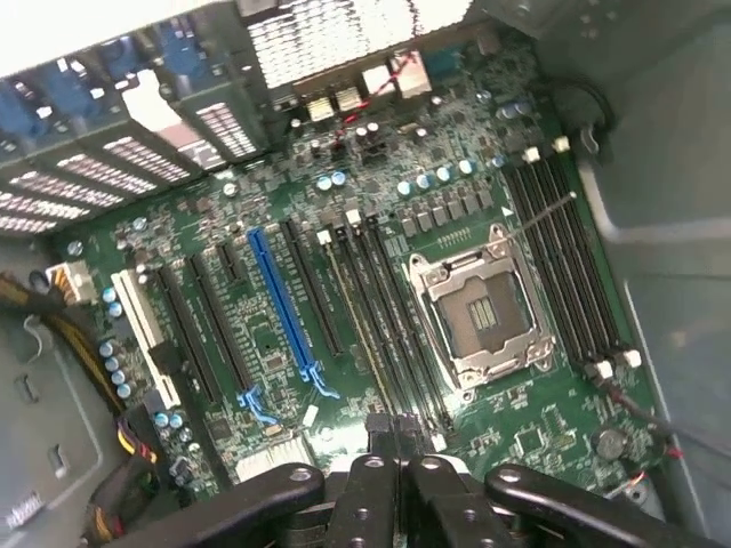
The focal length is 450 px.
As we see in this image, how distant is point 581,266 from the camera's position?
29.4 cm

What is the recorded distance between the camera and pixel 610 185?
0.276m

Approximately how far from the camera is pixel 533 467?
0.298 metres

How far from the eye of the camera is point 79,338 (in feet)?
0.844

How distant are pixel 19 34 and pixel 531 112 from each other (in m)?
0.265

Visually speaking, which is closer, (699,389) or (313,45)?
(313,45)

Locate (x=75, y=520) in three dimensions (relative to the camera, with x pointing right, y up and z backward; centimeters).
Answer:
(-13.9, -11.6, -21.5)

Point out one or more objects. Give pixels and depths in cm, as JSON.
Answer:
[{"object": "empty processor socket", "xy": [479, 307], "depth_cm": 29.0}, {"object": "motherboard", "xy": [274, 341], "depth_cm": 28.3}, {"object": "ram", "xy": [359, 330], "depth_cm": 28.5}]

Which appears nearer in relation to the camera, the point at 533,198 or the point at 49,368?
the point at 49,368

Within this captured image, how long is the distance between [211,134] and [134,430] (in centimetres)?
17.1

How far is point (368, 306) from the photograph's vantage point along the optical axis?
28.1cm

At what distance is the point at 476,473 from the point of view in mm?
295

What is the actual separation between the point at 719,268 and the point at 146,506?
31.3cm

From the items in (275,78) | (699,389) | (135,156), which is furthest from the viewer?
(699,389)

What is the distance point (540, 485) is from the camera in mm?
96

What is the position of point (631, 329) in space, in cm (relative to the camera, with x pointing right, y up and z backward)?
(17.8, -3.3, -29.7)

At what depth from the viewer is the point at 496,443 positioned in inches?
11.66

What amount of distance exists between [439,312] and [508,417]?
0.086 meters
